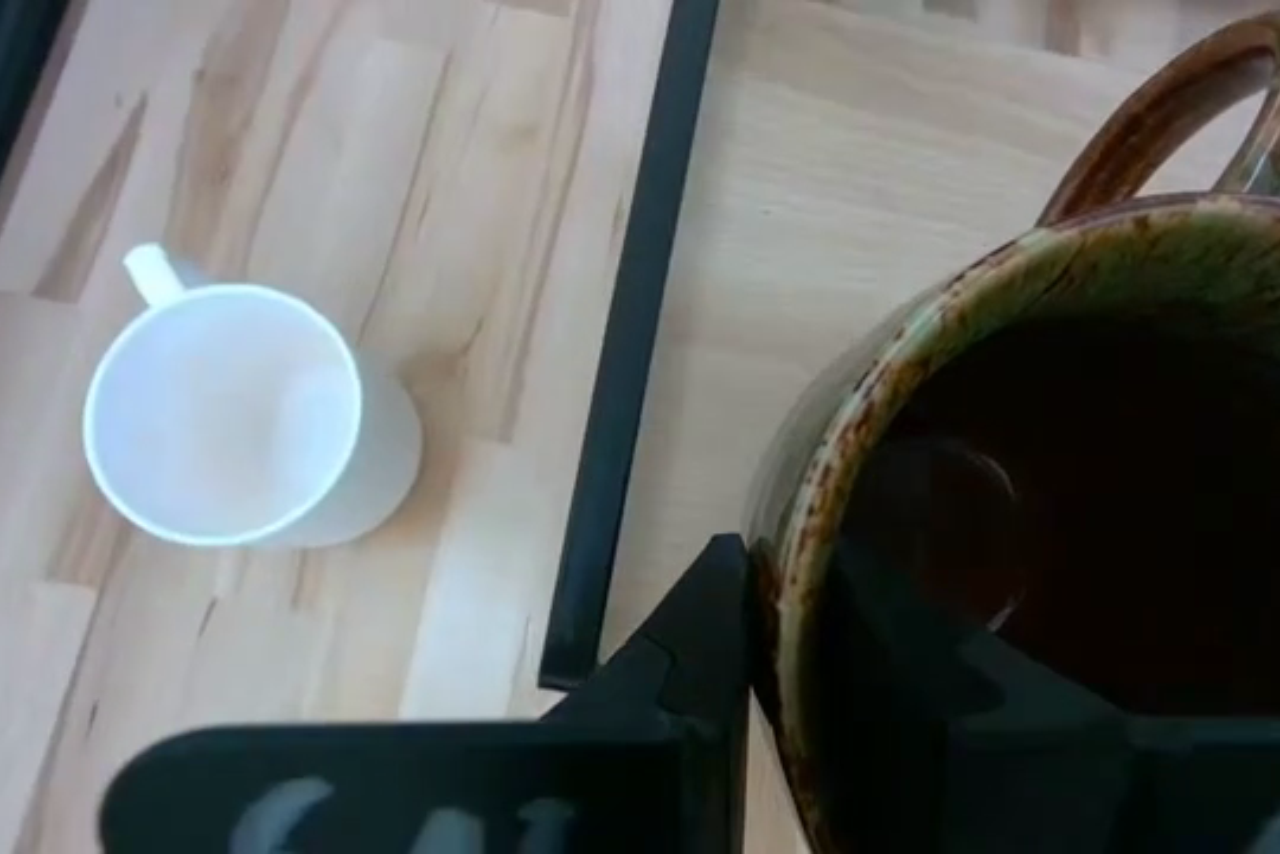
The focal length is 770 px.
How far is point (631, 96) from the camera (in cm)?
38.2
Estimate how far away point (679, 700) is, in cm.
6.1
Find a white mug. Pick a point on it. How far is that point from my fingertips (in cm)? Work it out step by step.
Where the fingertips would meet: pixel (780, 568), depth ≈ 11.0 cm
White mug: pixel (226, 416), depth ≈ 29.2 cm
Forward = object depth − fingertip depth = 29.2 − 11.0 = 18.2 cm
Right of the fingertips ≈ -19.5 cm
Down from the fingertips ≈ -2.6 cm
Total distance = √(forward² + right² + down²) = √(18.2² + (-19.5)² + (-2.6)²) = 26.8 cm
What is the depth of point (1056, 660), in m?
0.16
